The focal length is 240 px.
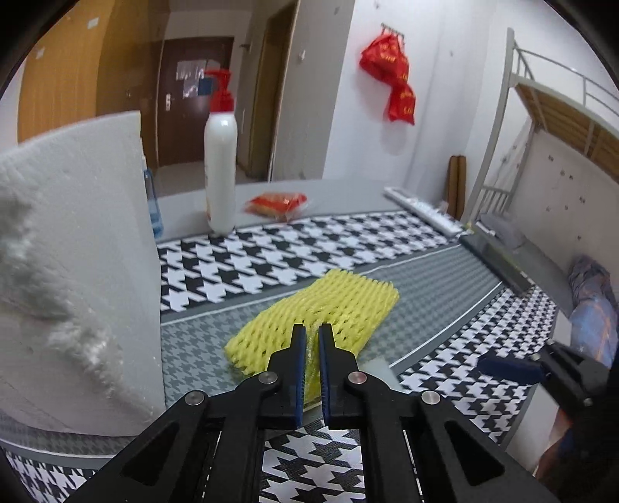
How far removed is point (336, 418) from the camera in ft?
0.21

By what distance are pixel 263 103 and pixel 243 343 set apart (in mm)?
2743

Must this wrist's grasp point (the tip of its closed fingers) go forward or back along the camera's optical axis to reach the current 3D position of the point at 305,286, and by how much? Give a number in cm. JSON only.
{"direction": "forward", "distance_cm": 10.2}

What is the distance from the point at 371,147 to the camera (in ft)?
4.45

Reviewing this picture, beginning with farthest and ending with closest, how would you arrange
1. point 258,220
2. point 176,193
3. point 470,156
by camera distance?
point 176,193 > point 470,156 > point 258,220

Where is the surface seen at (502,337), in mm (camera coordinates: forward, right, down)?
(205, 225, 81)

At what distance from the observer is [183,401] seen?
6.1 centimetres

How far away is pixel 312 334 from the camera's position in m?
0.13

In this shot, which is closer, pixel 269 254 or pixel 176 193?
pixel 269 254

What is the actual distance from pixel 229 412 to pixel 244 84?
11.322ft

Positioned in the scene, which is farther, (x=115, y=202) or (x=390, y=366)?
(x=390, y=366)

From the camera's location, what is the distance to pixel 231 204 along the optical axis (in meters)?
0.27

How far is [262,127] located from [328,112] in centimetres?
146.7

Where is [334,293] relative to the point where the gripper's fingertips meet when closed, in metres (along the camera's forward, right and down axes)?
(0.031, 0.016, -0.018)

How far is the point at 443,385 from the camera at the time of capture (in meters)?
0.16

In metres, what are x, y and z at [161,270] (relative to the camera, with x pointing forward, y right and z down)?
(0.217, -0.158, 0.001)

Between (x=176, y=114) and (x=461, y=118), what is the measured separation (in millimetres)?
3517

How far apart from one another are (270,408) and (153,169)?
346.5 cm

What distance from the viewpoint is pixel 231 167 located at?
0.24m

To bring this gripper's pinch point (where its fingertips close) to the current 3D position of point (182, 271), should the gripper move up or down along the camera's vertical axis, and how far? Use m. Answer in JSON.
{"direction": "up", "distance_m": 0.033}

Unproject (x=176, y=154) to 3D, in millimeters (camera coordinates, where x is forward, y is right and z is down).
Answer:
(2854, -2009, -1708)

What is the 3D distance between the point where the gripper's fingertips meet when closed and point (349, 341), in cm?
2.3

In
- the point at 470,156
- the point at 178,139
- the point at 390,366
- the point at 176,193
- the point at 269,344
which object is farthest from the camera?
the point at 178,139

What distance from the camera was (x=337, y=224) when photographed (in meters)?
0.34

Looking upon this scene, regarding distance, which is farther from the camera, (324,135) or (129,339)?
(324,135)

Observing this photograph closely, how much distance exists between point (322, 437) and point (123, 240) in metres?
0.17

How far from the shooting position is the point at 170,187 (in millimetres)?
2223
